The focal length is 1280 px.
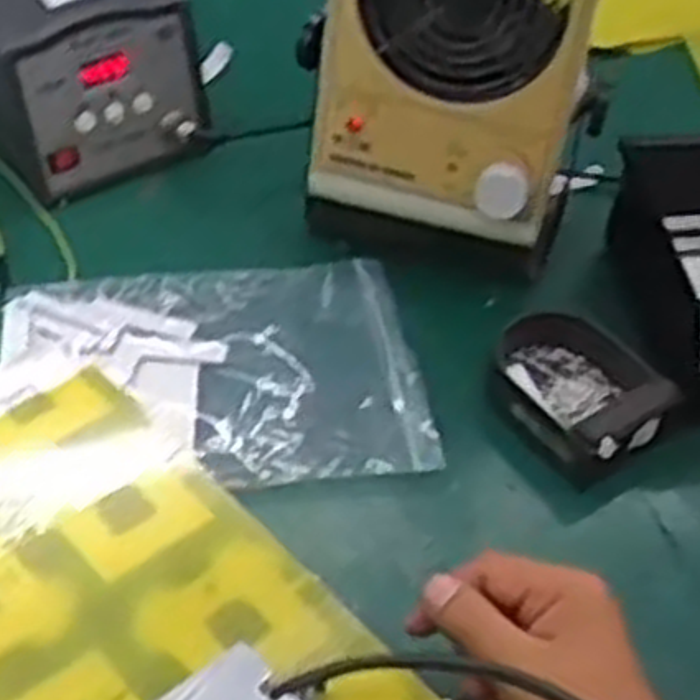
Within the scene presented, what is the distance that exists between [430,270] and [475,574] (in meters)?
0.267

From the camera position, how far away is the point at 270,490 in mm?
657

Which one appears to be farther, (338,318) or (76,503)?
(338,318)

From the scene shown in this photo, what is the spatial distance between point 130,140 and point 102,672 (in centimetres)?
45.2

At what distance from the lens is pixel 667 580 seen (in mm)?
635

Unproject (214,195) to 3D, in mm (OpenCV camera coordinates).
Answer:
(-88, -100, 841)

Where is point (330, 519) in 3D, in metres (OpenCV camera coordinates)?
(-0.010, 0.088, 0.659)

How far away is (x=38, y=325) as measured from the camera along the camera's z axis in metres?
0.721

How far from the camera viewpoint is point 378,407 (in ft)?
2.250

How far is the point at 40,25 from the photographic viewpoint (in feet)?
2.492

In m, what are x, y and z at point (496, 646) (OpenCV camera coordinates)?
(0.062, 0.125, 0.531)

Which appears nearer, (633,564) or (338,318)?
(633,564)

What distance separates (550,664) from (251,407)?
23.3 centimetres

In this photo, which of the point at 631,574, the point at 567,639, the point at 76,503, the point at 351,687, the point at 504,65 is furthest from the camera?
the point at 504,65

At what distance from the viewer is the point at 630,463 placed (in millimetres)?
683

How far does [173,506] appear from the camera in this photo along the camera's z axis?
0.483 meters

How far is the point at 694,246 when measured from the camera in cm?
81.1

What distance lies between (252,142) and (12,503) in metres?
0.398

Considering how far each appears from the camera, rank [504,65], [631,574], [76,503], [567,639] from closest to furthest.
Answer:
[76,503] < [567,639] < [631,574] < [504,65]

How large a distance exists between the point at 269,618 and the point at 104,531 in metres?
0.072

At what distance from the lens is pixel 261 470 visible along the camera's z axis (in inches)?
26.16

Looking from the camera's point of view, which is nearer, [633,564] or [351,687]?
[351,687]

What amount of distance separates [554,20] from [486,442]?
223mm
